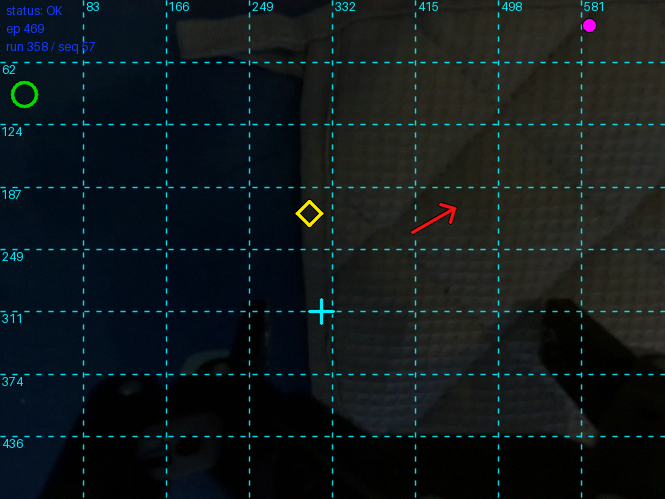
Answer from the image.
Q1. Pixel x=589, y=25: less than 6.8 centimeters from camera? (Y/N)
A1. N.

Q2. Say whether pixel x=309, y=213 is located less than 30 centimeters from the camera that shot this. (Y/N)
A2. Y.

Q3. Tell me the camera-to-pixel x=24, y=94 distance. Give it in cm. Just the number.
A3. 17

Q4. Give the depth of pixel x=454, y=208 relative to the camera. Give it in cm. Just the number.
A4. 17

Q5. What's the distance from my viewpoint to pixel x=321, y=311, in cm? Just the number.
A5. 18

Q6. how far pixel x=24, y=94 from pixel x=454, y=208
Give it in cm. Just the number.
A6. 15

